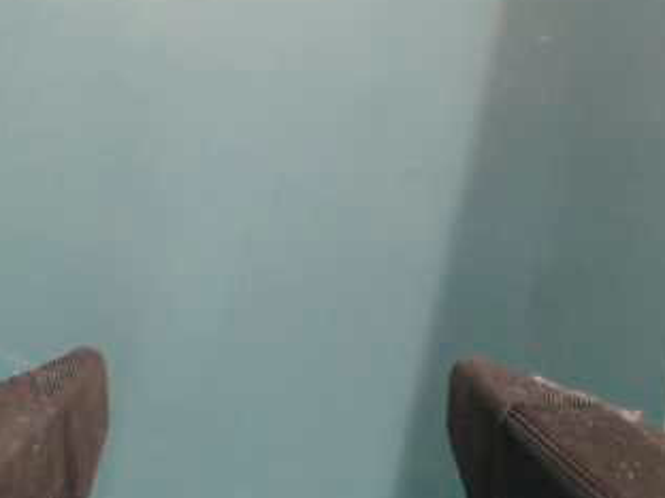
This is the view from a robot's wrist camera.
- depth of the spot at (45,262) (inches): 8.4
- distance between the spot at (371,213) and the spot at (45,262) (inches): 2.1
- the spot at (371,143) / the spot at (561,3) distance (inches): 1.8
